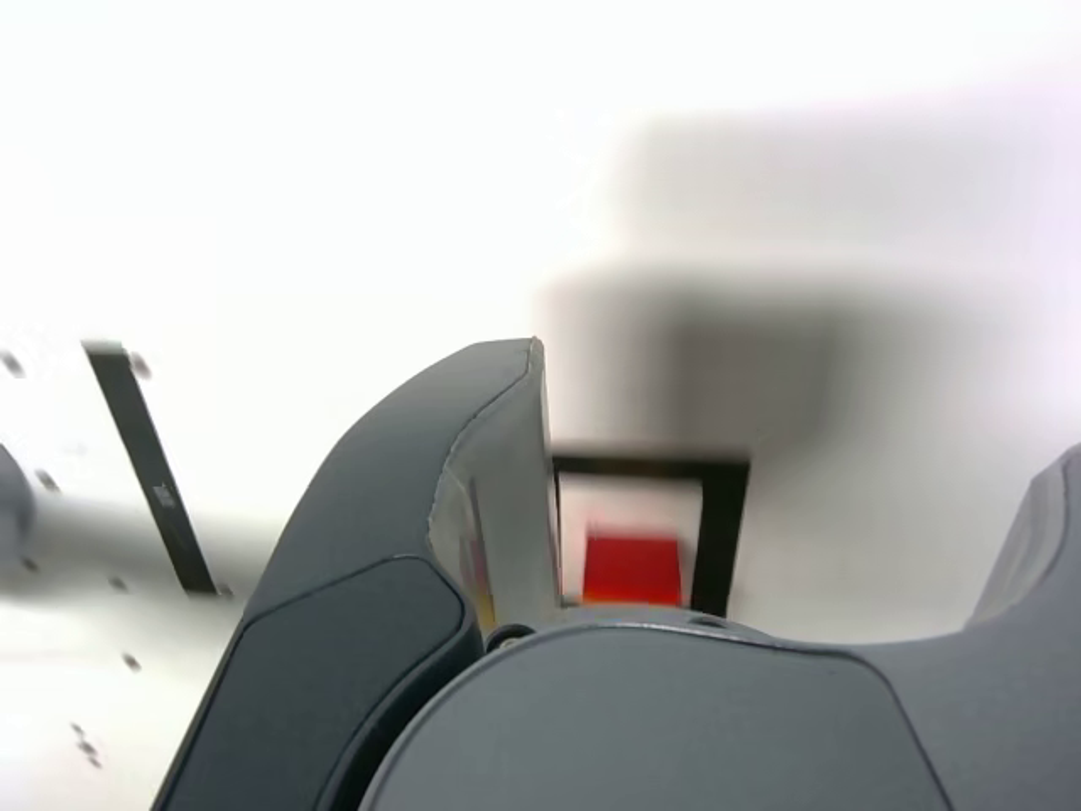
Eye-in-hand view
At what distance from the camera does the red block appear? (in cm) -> 27.9 cm
